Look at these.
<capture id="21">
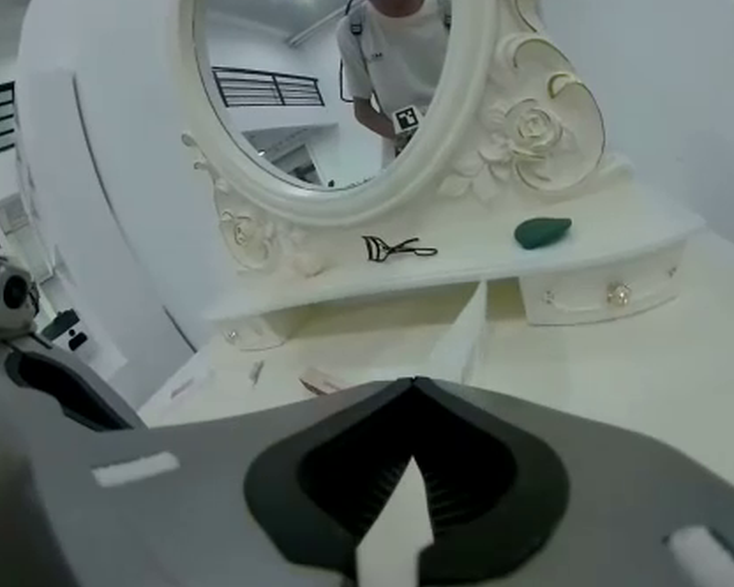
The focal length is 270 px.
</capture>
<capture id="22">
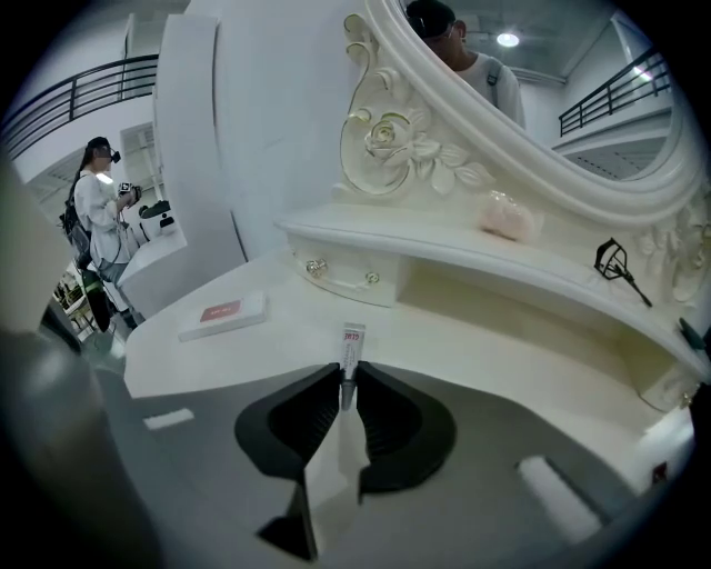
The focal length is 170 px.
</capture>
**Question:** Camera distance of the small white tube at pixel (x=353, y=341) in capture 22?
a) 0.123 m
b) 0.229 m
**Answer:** a) 0.123 m

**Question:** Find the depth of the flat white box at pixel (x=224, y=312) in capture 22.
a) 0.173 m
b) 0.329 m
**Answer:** a) 0.173 m

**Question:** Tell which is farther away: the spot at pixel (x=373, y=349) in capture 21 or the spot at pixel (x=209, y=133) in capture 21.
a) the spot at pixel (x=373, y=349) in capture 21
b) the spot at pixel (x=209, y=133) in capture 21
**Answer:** b) the spot at pixel (x=209, y=133) in capture 21

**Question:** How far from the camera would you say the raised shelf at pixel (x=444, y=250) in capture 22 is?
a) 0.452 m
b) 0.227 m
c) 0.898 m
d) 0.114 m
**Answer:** d) 0.114 m

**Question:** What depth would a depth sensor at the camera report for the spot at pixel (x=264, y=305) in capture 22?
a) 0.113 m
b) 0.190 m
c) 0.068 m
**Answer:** b) 0.190 m

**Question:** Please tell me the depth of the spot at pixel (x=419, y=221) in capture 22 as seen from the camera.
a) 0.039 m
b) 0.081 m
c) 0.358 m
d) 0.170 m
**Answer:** d) 0.170 m

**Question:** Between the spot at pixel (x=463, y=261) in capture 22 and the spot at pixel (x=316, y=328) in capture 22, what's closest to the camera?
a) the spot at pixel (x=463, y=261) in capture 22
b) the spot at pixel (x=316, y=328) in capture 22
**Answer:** a) the spot at pixel (x=463, y=261) in capture 22

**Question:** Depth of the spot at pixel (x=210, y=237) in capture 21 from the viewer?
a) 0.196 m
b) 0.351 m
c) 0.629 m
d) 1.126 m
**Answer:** c) 0.629 m

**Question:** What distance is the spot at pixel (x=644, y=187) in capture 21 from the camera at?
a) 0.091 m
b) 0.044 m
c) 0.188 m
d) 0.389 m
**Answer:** c) 0.188 m

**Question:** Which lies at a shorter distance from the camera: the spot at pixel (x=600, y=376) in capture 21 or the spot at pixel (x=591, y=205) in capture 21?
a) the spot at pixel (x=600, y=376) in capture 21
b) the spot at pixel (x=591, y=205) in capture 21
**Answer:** a) the spot at pixel (x=600, y=376) in capture 21

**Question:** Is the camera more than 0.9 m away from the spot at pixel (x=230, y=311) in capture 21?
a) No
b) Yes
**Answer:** a) No

